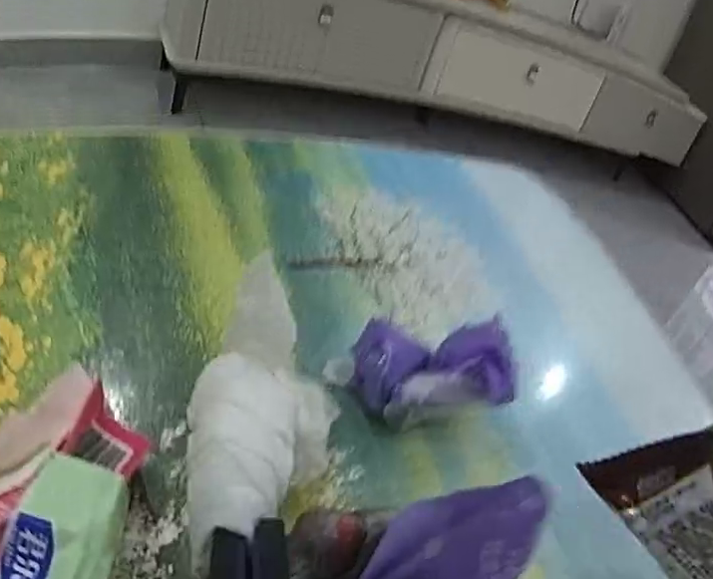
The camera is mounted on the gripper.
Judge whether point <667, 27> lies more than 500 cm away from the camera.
No.
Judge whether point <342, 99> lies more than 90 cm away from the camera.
Yes.
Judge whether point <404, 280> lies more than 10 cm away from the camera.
Yes.
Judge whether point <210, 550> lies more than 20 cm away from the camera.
No.
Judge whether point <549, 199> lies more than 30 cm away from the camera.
Yes.
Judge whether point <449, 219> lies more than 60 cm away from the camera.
No.
